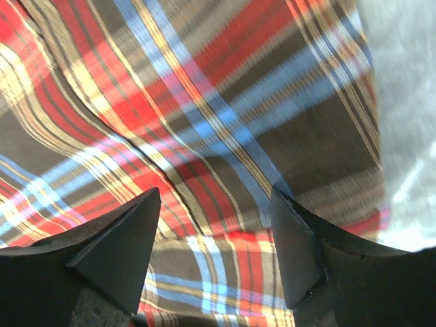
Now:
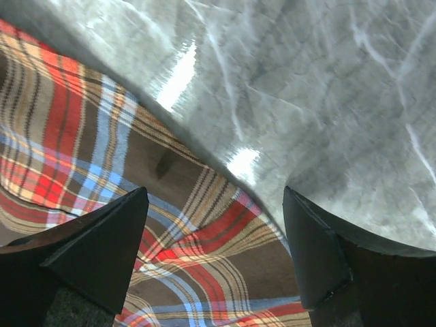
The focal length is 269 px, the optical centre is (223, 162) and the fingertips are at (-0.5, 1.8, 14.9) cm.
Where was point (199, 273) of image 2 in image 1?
[249, 260]
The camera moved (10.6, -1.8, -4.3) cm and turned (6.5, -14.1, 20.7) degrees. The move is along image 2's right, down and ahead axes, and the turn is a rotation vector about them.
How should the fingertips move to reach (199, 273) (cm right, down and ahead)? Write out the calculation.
In image 1: (249, 260)
Lens distortion: small
Corrected for the turn = (249, 260) rotated by (-6.5, 14.1, -20.7) degrees = (365, 274)
Shift in x = 365 - 199 = 166 px
Pixels from centre = 365 - 223 = 142 px
Depth = (focal length * move right - pixels from centre * move ahead) / shift = (269 * 10.6 - 142 * (-4.3)) / 166 = (2851.4 - (-610.6)) / 166 = 3462 / 166 = 20.9 cm
Right of the camera = (x - centre x) * depth / focal length = (199 - 223) * 20.9 / 269 = -1.9 cm
Down from the camera = (y - centre y) * depth / focal length = (273 - 162) * 20.9 / 269 = 8.6 cm
Offset = (right, down, depth) - fingertips = (-1.9, 8.6, 20.9) - (-0.5, 1.8, 14.9) = (-1.4, 6.8, 6.0) cm
Between the fingers? no
